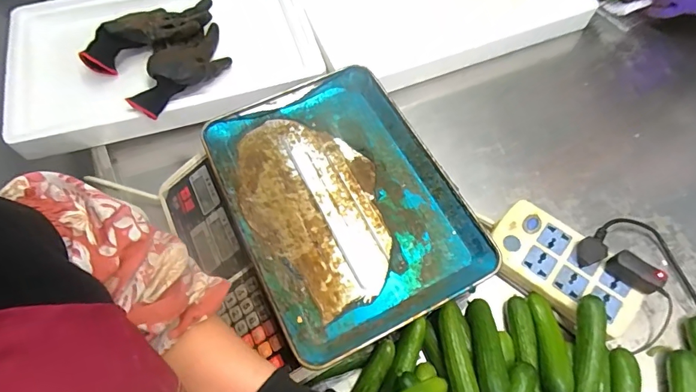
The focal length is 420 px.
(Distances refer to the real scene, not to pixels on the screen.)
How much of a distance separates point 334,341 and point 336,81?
0.330 meters

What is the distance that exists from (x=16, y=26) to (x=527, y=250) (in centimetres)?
83.8

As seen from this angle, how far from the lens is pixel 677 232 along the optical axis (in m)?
0.558

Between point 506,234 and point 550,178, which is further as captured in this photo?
point 550,178

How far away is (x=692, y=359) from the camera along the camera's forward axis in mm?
467

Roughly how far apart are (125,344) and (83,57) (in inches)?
21.10

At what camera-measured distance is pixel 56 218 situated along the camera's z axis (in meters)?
0.301

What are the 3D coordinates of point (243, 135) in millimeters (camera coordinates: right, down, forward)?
(-133, -77, 528)

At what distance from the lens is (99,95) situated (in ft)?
2.098

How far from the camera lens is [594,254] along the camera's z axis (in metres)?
0.502

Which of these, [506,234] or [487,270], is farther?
[506,234]

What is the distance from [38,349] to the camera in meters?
0.200

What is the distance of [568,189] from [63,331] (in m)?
0.602

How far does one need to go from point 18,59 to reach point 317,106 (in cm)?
50.3

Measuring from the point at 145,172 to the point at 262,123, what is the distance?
28.8 cm

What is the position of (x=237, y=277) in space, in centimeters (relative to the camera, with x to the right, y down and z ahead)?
(-12.9, 9.5, 48.4)

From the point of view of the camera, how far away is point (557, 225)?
1.772 ft

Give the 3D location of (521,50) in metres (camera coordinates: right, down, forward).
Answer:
(0.295, -0.248, 0.707)

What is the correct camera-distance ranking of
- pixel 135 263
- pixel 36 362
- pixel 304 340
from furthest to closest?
pixel 304 340 > pixel 135 263 > pixel 36 362

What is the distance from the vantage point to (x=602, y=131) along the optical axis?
2.084 ft

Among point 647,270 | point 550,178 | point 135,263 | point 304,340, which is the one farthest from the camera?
point 550,178

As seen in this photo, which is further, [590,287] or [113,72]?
[113,72]

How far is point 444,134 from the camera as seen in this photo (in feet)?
2.109
